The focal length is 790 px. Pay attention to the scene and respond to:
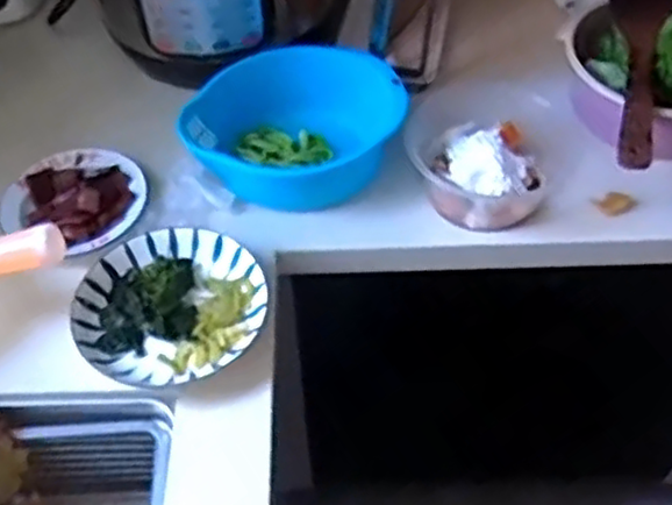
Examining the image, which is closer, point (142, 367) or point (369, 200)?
point (142, 367)

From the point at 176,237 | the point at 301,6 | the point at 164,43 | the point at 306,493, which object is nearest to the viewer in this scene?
the point at 176,237

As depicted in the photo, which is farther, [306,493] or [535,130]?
[306,493]

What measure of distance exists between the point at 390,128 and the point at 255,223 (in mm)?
177

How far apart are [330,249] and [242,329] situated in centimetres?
15.7

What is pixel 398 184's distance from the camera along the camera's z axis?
2.819 ft

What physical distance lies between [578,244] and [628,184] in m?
0.095

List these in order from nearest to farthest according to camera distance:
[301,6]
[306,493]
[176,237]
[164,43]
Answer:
1. [176,237]
2. [164,43]
3. [301,6]
4. [306,493]

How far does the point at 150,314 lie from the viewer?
739 millimetres

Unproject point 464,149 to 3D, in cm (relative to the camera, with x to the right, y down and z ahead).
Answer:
(13.5, -10.8, 84.1)

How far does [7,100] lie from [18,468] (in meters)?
0.494

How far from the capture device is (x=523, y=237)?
83.7 centimetres

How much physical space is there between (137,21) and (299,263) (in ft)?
1.148

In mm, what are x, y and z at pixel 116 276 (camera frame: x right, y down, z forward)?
(-217, 24, 775)

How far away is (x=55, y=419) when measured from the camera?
0.724 meters

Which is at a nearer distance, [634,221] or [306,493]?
[634,221]

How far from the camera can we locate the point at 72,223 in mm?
820

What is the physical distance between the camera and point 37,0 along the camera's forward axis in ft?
3.572

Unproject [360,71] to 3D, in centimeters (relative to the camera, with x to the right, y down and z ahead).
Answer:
(2.8, -20.3, 89.4)

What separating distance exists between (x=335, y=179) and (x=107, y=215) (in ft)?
0.804

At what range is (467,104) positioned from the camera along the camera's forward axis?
97.4 centimetres

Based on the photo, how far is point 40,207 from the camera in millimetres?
844

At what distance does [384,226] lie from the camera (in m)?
0.858
